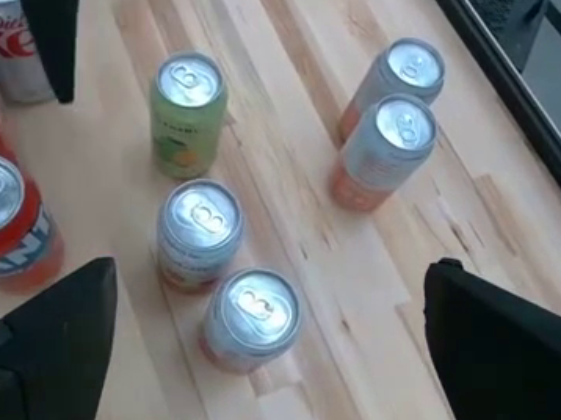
1. Left or right: which way must the jaws travel to line up with the green can near (191, 101)?
Confirmed: left.
